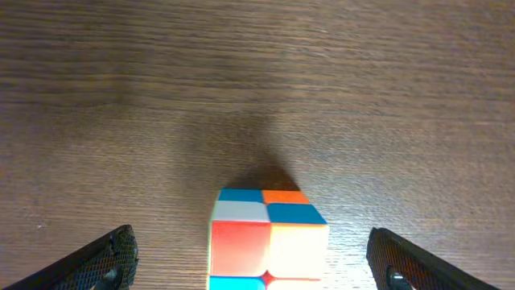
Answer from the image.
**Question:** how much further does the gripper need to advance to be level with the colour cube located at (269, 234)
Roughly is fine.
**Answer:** 0.01 meters

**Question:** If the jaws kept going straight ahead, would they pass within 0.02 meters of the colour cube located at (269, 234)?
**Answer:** Yes

